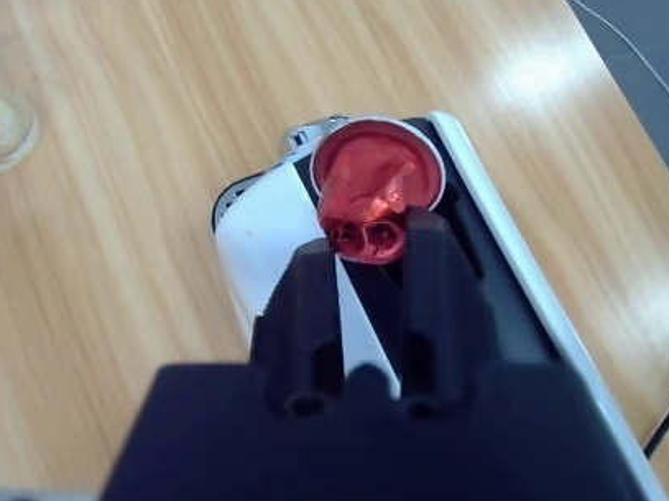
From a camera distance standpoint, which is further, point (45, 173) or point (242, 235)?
point (45, 173)

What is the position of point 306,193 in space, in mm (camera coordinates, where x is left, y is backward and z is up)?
(8, -145, 17)

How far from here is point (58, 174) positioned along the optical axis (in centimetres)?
34.3

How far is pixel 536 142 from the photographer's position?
0.419 meters

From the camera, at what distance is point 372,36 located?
0.417 metres

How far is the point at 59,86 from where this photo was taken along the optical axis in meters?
0.359

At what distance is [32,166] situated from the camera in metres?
0.342

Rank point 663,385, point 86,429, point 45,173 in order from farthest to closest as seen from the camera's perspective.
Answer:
1. point 663,385
2. point 45,173
3. point 86,429

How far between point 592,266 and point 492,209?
294 millimetres

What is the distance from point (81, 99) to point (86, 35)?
2.10 inches

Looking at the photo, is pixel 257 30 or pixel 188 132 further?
pixel 257 30

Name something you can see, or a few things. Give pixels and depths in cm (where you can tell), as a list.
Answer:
- red capsule (373,191)
- white coffee machine (255,243): 15.1 cm

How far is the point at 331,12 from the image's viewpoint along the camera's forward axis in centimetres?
41.5

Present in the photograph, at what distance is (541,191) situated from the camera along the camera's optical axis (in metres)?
0.408

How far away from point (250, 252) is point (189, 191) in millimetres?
221

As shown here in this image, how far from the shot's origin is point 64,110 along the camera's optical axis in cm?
35.5

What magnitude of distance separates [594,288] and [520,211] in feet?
0.291

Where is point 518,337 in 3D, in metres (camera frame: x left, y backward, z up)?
(-0.058, -0.151, -0.028)
